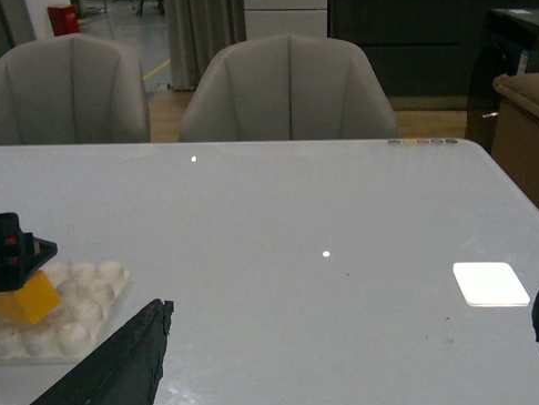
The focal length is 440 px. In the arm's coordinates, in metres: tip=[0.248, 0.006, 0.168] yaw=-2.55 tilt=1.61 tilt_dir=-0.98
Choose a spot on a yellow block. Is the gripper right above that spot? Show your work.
Yellow block: at (28, 304)
Where the gripper would land: below the image
Error right in the image ≈ -0.252 m
Error up in the image ≈ 0.222 m
Image right, in the arm's axes = (cos(yaw), sin(yaw)) = (cos(-2.55), sin(-2.55)) = (-0.830, -0.558)
Image up, in the arm's axes = (-sin(yaw), cos(yaw)) = (0.558, -0.830)
Move = error right × image right + error up × image up = -0.252 × (-0.830, -0.558) + 0.222 × (0.558, -0.830) = (0.333, -0.044) m
Target = tip + move = (0.248, 0.006) + (0.333, -0.044) = (0.581, -0.038) m
Distance to move = √(0.333² + (-0.044)²) = 0.336 m
Lined up (within 0.02 m)? 0.336 ≥ 0.02, so no
